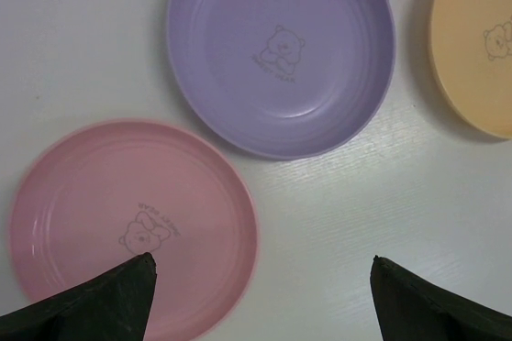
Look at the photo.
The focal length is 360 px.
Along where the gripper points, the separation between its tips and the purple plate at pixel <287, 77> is 22.9 centimetres.
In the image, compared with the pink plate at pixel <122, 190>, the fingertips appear lower.
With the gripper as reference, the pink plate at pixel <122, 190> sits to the left.
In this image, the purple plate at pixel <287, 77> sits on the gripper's right.
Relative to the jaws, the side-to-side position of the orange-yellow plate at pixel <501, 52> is 23.8 centimetres right.
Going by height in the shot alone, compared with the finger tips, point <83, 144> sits higher.
